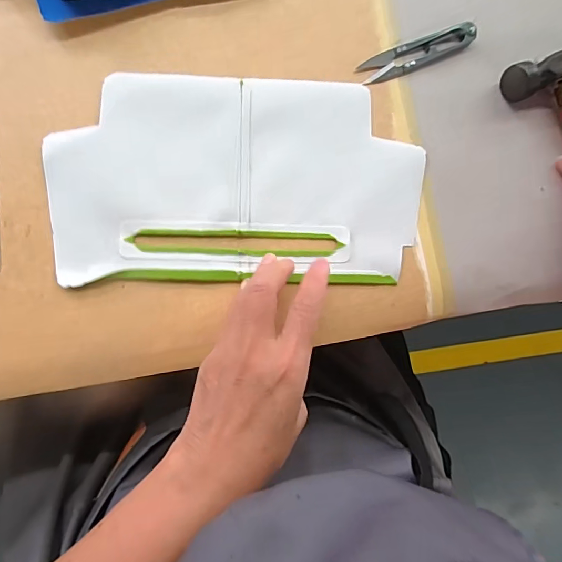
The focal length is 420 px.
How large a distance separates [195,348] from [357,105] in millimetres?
236

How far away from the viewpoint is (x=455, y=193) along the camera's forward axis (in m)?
0.359

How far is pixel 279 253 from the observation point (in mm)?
332

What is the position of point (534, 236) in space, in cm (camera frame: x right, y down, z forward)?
(19.8, -3.6, 35.8)

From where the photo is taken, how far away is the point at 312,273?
300mm

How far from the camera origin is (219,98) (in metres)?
0.330

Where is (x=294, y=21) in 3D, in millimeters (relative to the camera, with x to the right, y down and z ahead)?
(10, -213, 345)

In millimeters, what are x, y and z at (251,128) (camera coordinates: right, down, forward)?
(-25, -123, 335)

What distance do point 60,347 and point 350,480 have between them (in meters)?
0.219

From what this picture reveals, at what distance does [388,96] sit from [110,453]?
41.1 cm

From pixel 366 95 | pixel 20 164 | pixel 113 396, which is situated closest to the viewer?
pixel 20 164

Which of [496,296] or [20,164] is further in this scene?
[496,296]

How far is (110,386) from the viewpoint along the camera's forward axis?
41.2 centimetres

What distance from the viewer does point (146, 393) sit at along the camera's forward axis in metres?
0.422

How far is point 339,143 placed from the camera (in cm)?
34.5

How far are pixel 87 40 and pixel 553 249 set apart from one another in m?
0.404

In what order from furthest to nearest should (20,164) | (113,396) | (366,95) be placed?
(113,396)
(366,95)
(20,164)

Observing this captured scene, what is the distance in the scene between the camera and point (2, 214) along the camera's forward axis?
0.982 feet

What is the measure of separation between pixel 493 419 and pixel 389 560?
2.135 ft

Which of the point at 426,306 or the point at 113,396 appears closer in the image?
the point at 426,306

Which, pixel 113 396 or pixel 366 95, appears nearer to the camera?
pixel 366 95

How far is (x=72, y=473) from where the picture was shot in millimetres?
377

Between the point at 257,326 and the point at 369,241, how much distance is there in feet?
0.427
